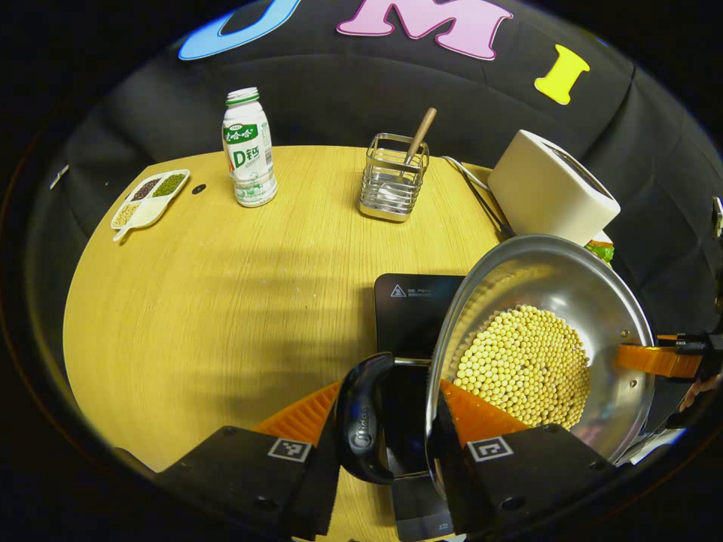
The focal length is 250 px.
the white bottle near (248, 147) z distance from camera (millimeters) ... 233
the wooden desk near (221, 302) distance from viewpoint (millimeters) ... 233
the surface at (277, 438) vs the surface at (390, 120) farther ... surface at (390, 120)
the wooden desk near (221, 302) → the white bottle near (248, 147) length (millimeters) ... 207
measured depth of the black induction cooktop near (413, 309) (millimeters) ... 184
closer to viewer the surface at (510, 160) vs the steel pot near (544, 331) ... steel pot near (544, 331)
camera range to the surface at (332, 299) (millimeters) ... 245
